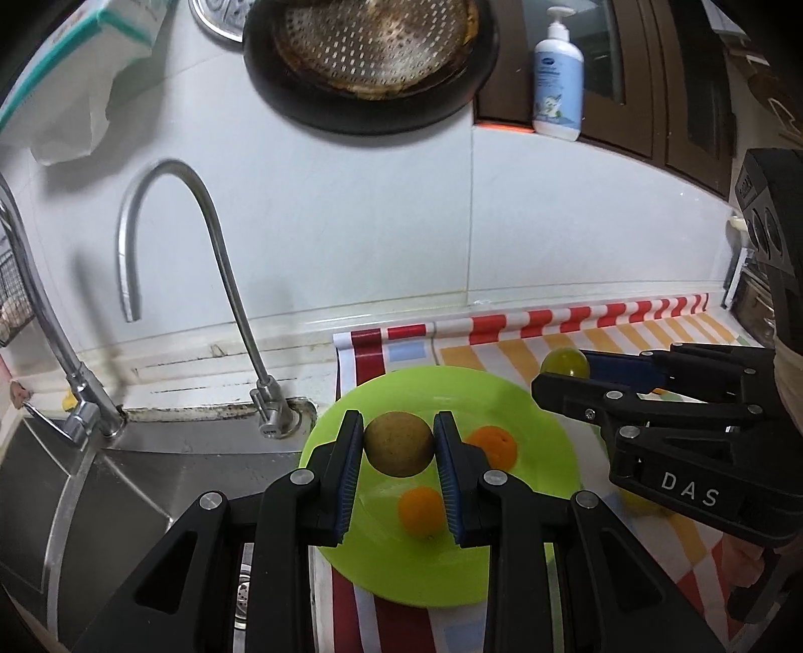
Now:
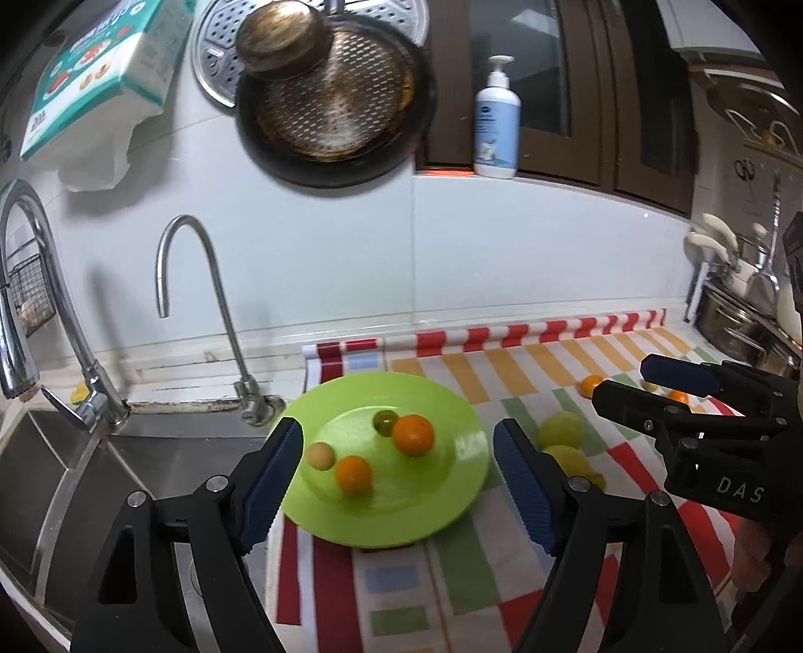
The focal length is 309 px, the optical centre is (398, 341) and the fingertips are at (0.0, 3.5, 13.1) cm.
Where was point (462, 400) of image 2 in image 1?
[530, 397]
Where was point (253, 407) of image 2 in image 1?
[275, 417]
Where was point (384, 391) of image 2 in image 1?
[442, 388]
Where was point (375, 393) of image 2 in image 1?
[431, 391]
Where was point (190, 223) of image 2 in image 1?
[180, 172]
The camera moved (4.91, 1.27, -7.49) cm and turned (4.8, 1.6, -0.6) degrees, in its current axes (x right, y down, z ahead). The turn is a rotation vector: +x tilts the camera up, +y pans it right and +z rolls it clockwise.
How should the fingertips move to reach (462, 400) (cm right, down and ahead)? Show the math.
In image 1: (530, 397)
Lens distortion: too large to triangulate
Estimated depth ≈ 33.0 cm
Right of the camera ≈ 7.1 cm
Down from the camera ≈ 6.5 cm
From the fingertips = (right, down, depth) − fingertips = (7.1, 6.5, 33.0) − (0.0, 3.5, 13.1) = (7.1, 3.0, 19.9) cm
Between the fingers? no
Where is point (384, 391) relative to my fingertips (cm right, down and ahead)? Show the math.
In image 1: (442, 388)
Lens distortion: small
With the camera's turn undone = (442, 388) rotated by (-4.8, -1.6, 0.6) degrees = (433, 415)
Shift in x = 433 − 384 = 49 px
Pixels from centre = 433 − 398 = 35 px
Depth = (focal length × move right − pixels from centre × move ahead) / shift = (309 × 4.91 − 35 × (-7.49)) / 49 = (1517.19 − (-262.15)) / 49 = 1779.34 / 49 = 36.3 cm
Right of the camera = (x − centre x) × depth / focal length = (384 − 398) × 36.3 / 309 = -1.6 cm
Down from the camera = (y − centre y) × depth / focal length = (391 − 341) × 36.3 / 309 = 5.9 cm
From the fingertips = (right, down, depth) − fingertips = (-1.6, 5.9, 36.3) − (0.0, 3.5, 13.1) = (-1.6, 2.4, 23.2) cm
Between the fingers? no
